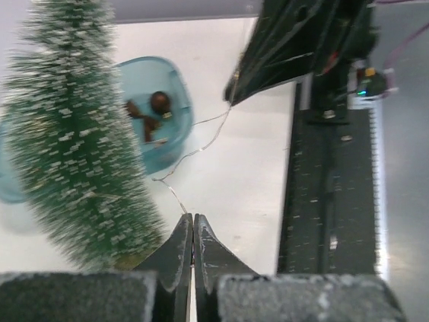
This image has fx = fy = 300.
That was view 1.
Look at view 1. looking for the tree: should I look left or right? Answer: left
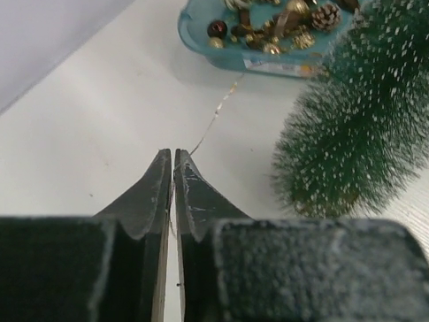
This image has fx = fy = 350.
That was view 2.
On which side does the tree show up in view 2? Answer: right
